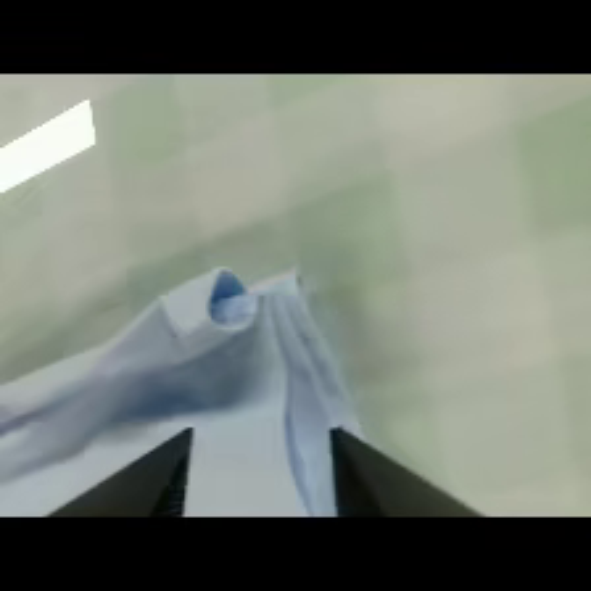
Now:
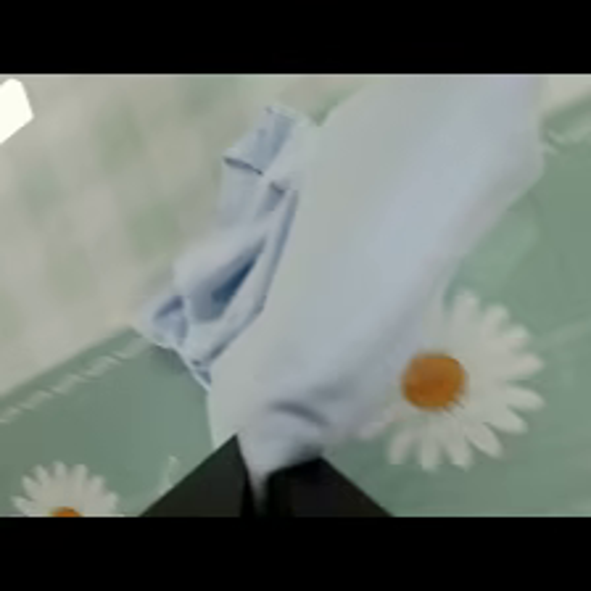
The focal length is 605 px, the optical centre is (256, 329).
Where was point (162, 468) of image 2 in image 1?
out of view
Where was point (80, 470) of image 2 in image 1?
out of view
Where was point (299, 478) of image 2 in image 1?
on the gripper
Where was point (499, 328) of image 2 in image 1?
out of view
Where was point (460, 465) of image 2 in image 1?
out of view
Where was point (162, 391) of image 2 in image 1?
out of view
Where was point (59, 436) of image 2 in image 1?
out of view
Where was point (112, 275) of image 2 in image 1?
out of view
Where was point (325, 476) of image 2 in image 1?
on the gripper
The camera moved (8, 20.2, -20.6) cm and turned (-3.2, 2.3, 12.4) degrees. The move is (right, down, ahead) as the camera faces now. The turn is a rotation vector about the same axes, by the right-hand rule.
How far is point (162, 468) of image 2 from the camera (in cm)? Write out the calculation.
Match in image 1: out of view, so can't triangulate
Estimated depth ≈ 46.2 cm
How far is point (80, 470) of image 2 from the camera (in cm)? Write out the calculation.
Match in image 1: out of view, so can't triangulate
Estimated depth ≈ 49.0 cm
